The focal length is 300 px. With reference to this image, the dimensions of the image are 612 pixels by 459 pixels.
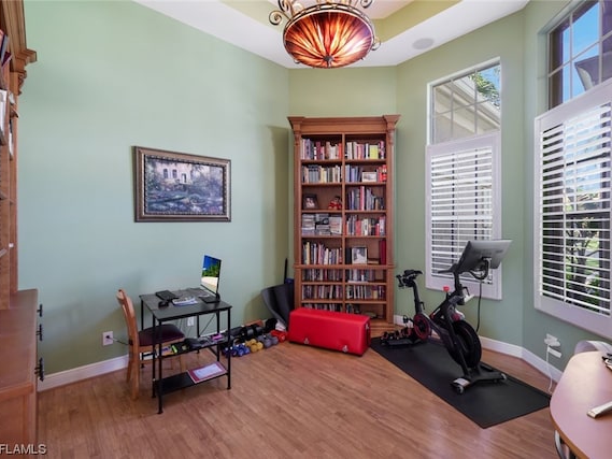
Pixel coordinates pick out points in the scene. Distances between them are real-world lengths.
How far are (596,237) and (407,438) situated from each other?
79.7 inches

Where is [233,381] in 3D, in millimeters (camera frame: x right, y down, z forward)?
(-639, 1360, 2738)

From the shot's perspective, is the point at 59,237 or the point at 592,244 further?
the point at 59,237

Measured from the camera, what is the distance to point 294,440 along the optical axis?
1.97m

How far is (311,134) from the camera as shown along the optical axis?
4.03 meters

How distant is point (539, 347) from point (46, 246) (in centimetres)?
448

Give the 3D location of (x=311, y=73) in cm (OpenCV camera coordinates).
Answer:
(9, -221, 428)

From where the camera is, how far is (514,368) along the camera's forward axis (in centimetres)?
282

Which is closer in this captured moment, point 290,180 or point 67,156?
point 67,156

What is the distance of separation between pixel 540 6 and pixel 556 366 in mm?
3320

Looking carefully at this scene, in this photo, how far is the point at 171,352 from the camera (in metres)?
2.58

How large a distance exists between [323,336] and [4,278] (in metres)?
2.64

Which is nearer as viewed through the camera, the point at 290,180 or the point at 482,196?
the point at 482,196

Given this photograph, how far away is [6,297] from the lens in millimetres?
1987

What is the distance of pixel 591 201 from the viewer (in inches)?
87.4

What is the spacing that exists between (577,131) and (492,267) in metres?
1.27

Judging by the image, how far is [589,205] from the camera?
223 centimetres

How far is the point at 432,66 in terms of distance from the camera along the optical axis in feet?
12.4

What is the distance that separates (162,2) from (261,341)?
369 cm

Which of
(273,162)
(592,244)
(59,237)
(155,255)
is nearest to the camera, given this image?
(592,244)

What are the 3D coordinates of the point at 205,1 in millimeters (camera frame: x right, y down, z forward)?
(-986, -2266, 3048)

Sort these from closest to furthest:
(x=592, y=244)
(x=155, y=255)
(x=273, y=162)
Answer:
(x=592, y=244) → (x=155, y=255) → (x=273, y=162)

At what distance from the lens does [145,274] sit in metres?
3.11
